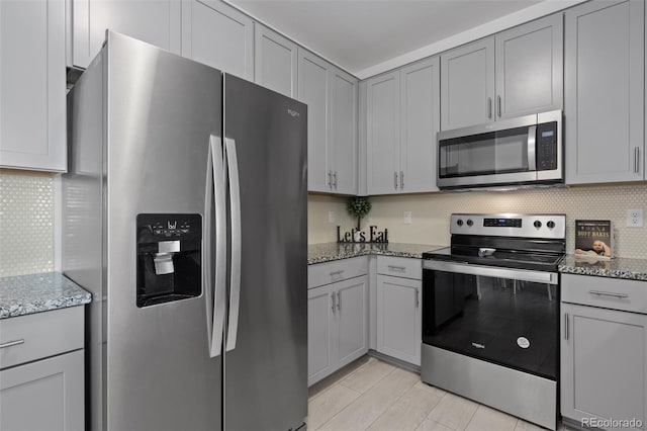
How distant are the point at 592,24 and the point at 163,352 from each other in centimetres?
280

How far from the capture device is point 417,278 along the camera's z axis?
2.37 meters

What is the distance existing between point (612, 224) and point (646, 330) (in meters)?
0.75

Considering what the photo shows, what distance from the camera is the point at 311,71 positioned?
8.31 feet

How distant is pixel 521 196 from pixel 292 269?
72.4 inches

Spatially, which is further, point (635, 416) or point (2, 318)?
point (635, 416)

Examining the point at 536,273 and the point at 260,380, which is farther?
the point at 536,273

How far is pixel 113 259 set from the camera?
107cm

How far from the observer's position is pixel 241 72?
203cm

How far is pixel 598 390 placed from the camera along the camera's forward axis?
169 centimetres

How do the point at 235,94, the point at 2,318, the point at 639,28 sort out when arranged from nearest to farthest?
the point at 2,318
the point at 235,94
the point at 639,28

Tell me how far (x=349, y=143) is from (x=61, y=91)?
205 cm

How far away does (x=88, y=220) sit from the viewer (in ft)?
4.09

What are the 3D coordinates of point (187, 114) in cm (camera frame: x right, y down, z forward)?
(-52, -38, 123)

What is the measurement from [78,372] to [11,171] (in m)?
1.01

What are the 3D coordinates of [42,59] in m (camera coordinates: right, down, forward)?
(-1.18, -0.66, 1.37)

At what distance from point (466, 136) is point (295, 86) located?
1.29 m

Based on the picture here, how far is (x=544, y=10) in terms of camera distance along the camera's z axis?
2.13 metres

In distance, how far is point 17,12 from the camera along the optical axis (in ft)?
4.32

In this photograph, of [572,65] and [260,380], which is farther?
[572,65]

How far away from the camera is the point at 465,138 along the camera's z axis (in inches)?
93.4

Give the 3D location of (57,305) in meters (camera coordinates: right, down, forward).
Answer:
(-0.95, 0.32, 1.16)

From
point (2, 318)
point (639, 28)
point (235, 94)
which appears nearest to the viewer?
point (2, 318)
